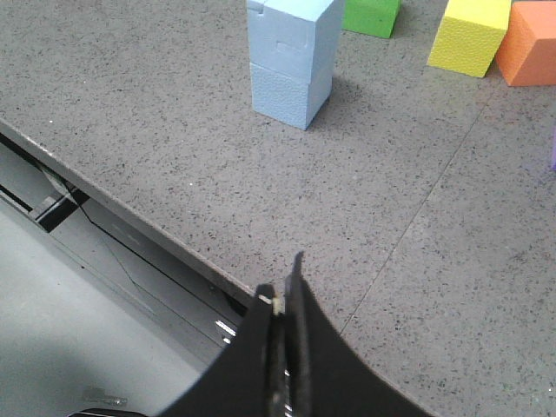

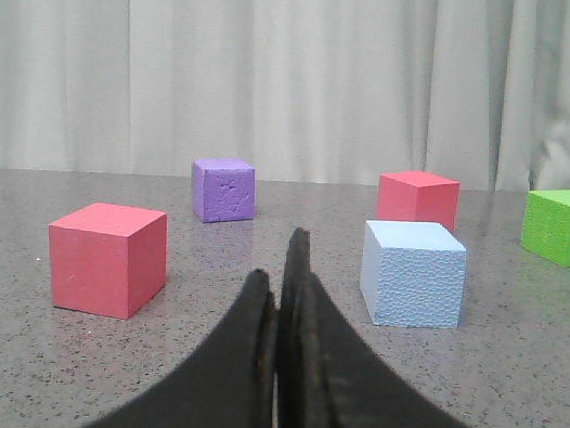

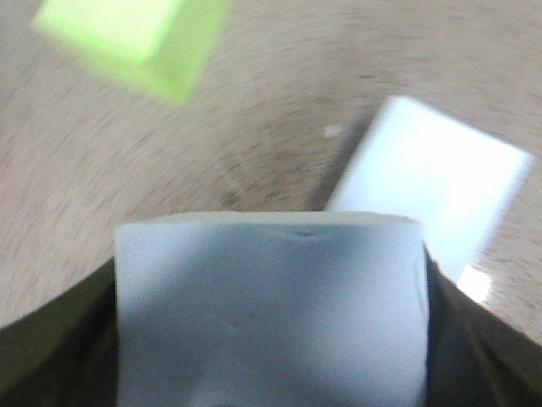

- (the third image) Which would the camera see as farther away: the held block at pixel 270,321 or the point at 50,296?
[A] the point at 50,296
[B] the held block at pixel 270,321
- [A]
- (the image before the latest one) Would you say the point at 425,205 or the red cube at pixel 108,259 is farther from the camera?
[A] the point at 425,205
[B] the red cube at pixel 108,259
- [A]
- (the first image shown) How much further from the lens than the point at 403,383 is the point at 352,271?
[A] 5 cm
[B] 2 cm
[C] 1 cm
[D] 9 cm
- [A]
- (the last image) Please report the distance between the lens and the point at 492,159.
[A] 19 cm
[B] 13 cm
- [A]
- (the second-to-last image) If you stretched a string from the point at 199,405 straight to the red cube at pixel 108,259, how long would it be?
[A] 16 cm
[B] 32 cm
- [B]
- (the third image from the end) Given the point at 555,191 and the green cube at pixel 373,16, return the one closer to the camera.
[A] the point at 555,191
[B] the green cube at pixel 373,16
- [A]
